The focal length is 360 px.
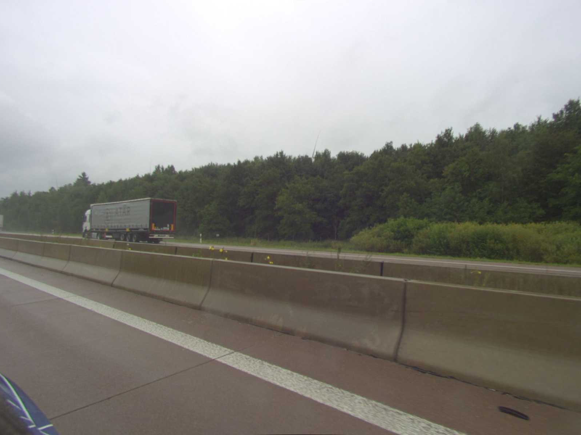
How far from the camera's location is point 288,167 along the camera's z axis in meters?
71.1

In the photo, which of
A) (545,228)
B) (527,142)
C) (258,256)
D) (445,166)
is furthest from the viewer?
(445,166)

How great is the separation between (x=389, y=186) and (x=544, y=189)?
1737 cm

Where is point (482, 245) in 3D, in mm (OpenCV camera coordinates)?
(12748, 1842, 23697)

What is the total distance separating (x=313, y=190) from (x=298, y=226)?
6.26 m

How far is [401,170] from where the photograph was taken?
47.3 meters

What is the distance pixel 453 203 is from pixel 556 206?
12.0 m

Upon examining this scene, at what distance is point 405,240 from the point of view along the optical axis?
28337 mm

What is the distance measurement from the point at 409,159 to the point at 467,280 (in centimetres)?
5224

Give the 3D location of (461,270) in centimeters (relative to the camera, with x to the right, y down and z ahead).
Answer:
(264, 80, 551)

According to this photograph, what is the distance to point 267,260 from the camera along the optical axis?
27.9 ft

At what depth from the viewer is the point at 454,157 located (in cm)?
5339

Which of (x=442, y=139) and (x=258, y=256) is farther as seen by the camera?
(x=442, y=139)

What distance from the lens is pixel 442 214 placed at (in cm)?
4034

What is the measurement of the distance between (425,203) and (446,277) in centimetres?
4767

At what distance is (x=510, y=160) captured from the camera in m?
38.2

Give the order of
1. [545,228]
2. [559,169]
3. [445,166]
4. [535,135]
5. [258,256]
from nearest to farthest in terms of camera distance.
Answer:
[258,256]
[545,228]
[559,169]
[535,135]
[445,166]

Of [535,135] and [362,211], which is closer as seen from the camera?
[535,135]

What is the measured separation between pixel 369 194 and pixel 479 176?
1717cm

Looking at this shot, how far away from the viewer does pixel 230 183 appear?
2960 inches

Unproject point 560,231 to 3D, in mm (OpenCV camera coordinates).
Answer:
(18937, 967, 24721)

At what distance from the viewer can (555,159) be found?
120 feet
